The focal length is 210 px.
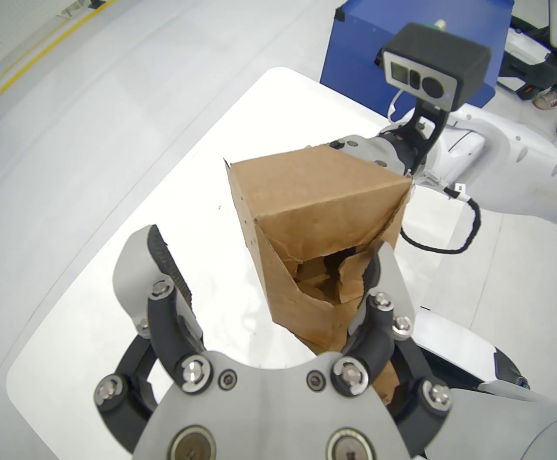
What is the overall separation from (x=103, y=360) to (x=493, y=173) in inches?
26.79

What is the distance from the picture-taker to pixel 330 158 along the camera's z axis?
13.6 centimetres

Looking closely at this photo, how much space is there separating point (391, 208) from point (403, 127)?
16.8cm

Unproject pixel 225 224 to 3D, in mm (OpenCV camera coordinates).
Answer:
(-96, -23, 440)

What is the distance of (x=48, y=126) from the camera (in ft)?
4.549

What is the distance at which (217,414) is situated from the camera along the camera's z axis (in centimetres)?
5.1

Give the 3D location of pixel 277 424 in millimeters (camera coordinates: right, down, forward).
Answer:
(2, 47, 49)

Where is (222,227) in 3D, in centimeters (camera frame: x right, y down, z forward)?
(-10.2, -1.6, 43.7)

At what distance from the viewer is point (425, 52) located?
0.420ft

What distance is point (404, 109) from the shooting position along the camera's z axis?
1.719 ft

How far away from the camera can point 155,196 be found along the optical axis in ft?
1.495

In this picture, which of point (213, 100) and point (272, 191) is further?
point (213, 100)

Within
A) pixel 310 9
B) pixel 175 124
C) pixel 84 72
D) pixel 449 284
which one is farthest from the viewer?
pixel 310 9

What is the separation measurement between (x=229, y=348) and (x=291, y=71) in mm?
698

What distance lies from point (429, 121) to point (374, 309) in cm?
23.2

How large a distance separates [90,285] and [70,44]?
265.3cm

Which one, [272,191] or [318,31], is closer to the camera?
[272,191]

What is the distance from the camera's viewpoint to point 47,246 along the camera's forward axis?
115.1cm

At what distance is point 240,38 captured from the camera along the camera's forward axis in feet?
5.273

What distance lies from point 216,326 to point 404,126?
411 mm

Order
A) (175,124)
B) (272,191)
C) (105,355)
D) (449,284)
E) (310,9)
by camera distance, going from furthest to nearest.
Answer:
(310,9), (175,124), (449,284), (105,355), (272,191)

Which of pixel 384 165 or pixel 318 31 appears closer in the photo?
pixel 384 165

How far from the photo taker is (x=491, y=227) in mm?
1177
